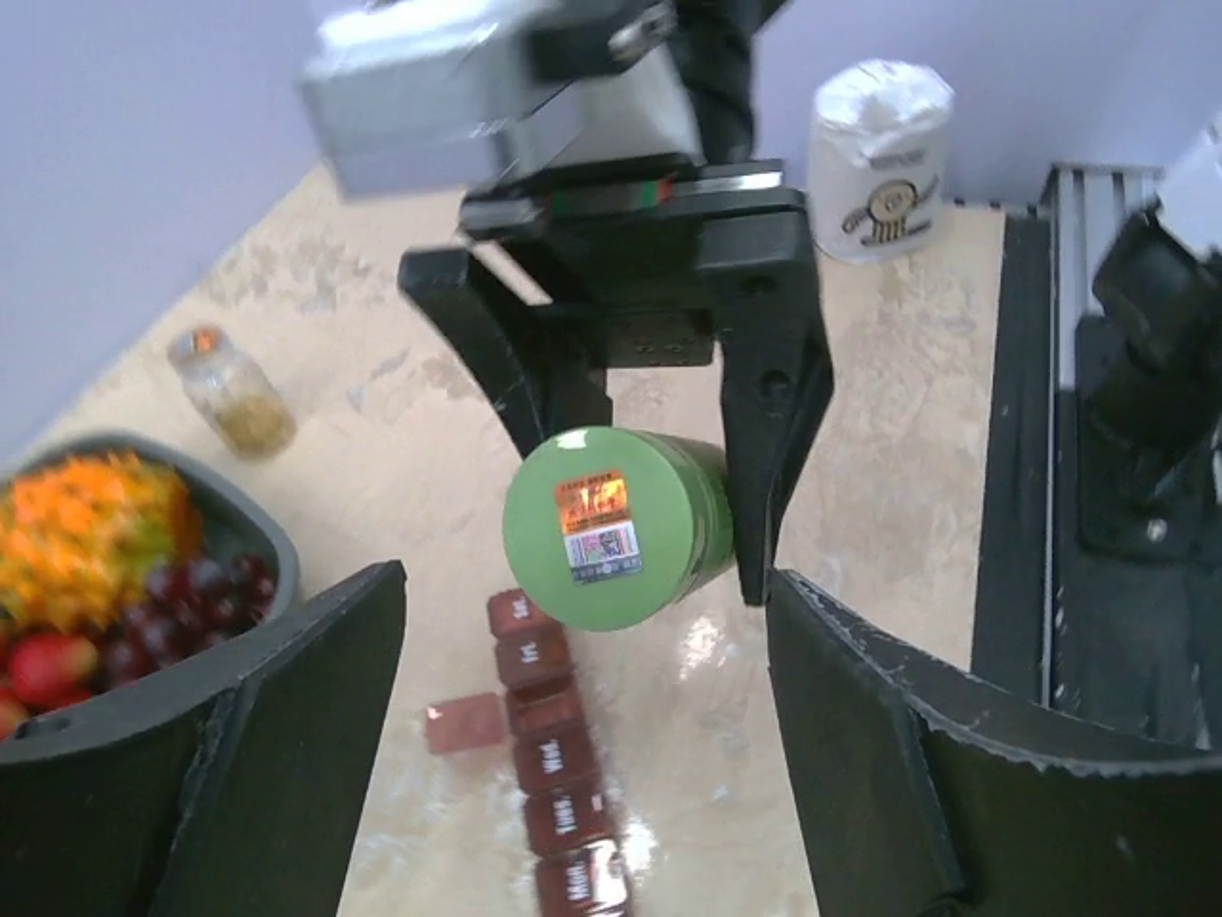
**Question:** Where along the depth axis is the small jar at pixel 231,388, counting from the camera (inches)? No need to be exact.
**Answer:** 20

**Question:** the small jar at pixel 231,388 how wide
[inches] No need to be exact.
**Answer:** 2

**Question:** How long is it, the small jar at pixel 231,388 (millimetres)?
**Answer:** 100

